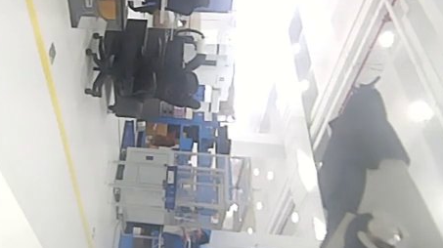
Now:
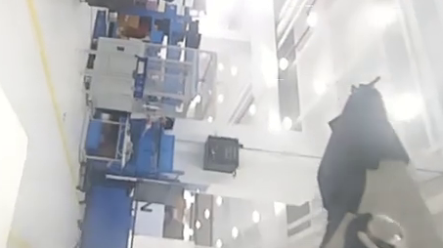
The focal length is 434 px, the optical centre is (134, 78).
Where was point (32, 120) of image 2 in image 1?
[60, 237]
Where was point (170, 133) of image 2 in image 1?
[207, 247]
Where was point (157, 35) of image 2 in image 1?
[187, 143]
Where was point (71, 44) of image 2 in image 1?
[100, 156]
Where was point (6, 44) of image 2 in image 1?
[34, 158]
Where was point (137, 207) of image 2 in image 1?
out of view
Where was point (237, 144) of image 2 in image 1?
out of view
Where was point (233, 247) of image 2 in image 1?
out of view
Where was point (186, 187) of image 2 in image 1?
out of view
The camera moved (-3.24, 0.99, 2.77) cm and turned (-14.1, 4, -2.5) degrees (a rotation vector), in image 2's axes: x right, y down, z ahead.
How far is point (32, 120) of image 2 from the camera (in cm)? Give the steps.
Match in image 1: (60, 237)
Lens distortion: small
With the camera's turn undone = (60, 237) rotated by (14.1, -4, 2.5) degrees = (29, 121)
Parallax in x = 29 − 32 = -3 px, too small to triangulate
Depth by eye ≈ 358.5 cm
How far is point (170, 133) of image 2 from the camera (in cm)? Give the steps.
Match in image 1: (207, 247)
Lens distortion: small
With the camera's turn undone = (207, 247) rotated by (14.1, -4, 2.5) degrees = (168, 134)
Parallax in x = 168 − 170 = -2 px, too small to triangulate
Depth by eye ≈ 610.6 cm
